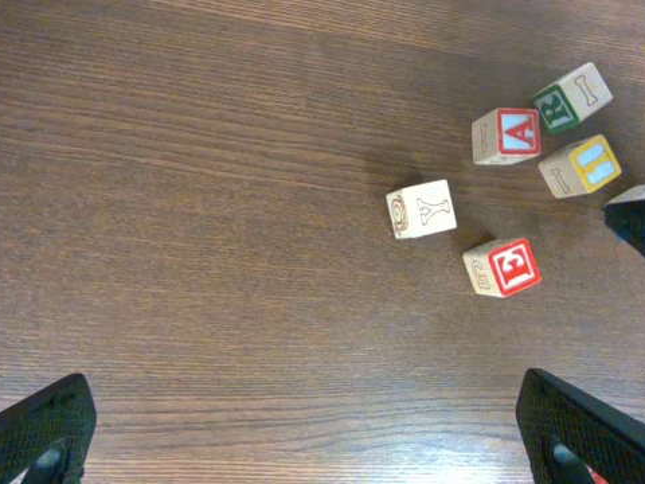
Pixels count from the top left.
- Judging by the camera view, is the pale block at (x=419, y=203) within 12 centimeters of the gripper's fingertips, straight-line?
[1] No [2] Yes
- 1
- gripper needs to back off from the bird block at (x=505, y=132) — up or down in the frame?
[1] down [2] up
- 1
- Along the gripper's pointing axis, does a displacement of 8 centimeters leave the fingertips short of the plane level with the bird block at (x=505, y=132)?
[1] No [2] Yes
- 2
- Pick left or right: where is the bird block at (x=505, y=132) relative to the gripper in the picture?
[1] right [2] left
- 1
